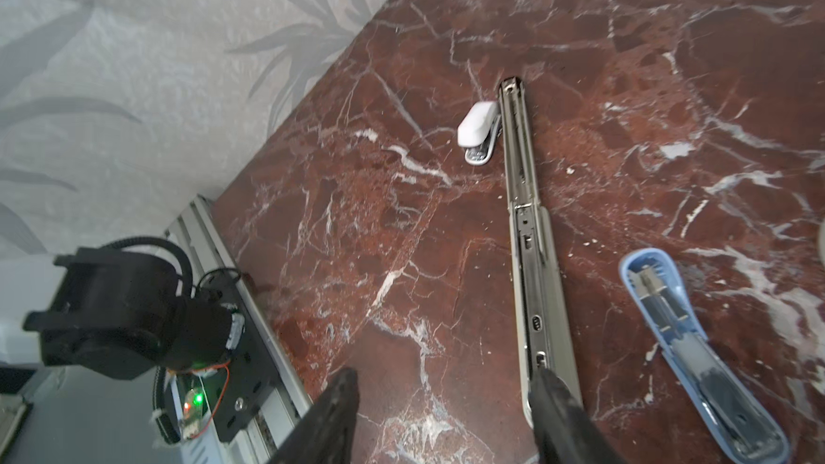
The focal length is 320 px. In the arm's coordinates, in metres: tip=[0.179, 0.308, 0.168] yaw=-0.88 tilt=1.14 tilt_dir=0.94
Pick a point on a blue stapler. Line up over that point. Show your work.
Blue stapler: at (704, 356)
Where the gripper would land: (546, 411)
Gap right in the picture: about 0.094 m
Gap up in the picture: about 0.021 m
Picture right, in the arm's axes = (cos(yaw), sin(yaw)) = (cos(-0.88), sin(-0.88)) = (0.637, -0.771)
Picture up, in the arm's axes = (-sin(yaw), cos(yaw)) = (0.771, 0.637)
Move = gap right * picture right + gap up * picture up = 0.094 * (0.637, -0.771) + 0.021 * (0.771, 0.637) = (0.076, -0.059) m
New position = tip + move = (0.179, 0.308) + (0.076, -0.059) = (0.255, 0.249) m
Distance to move = sqrt(0.076^2 + (-0.059)^2) = 0.096 m
Lined up before the move (within 0.02 m)? 0.096 >= 0.02, so no
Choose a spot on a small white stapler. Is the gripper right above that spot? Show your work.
Small white stapler: at (479, 132)
Where the gripper would land: (546, 411)
Gap right in the picture: about -0.014 m
Gap up in the picture: about 0.212 m
Picture right, in the arm's axes = (cos(yaw), sin(yaw)) = (cos(-0.88), sin(-0.88)) = (0.637, -0.771)
Picture up, in the arm's axes = (-sin(yaw), cos(yaw)) = (0.771, 0.637)
Move = gap right * picture right + gap up * picture up = -0.014 * (0.637, -0.771) + 0.212 * (0.771, 0.637) = (0.155, 0.146) m
New position = tip + move = (0.179, 0.308) + (0.155, 0.146) = (0.334, 0.454) m
Distance to move = sqrt(0.155^2 + 0.146^2) = 0.213 m
Lined up (within 0.02 m)? 0.213 >= 0.02, so no
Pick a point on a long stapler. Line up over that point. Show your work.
Long stapler: at (525, 209)
Where the gripper would land: (546, 411)
Gap right in the picture: about 0.015 m (as if seen from straight overhead; perspective puts the point's pixel left of the landing spot)
Gap up in the picture: about 0.126 m
Picture right, in the arm's axes = (cos(yaw), sin(yaw)) = (cos(-0.88), sin(-0.88)) = (0.637, -0.771)
Picture up, in the arm's axes = (-sin(yaw), cos(yaw)) = (0.771, 0.637)
Move = gap right * picture right + gap up * picture up = 0.015 * (0.637, -0.771) + 0.126 * (0.771, 0.637) = (0.107, 0.069) m
New position = tip + move = (0.179, 0.308) + (0.107, 0.069) = (0.286, 0.377) m
Distance to move = sqrt(0.107^2 + 0.069^2) = 0.127 m
Lined up before the move (within 0.02 m)? 0.127 >= 0.02, so no
